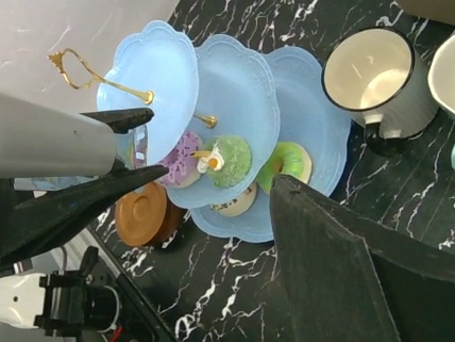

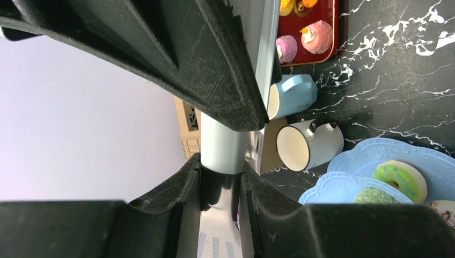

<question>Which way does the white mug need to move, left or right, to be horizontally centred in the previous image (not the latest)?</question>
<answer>Left.</answer>
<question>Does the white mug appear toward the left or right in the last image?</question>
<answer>Right.</answer>
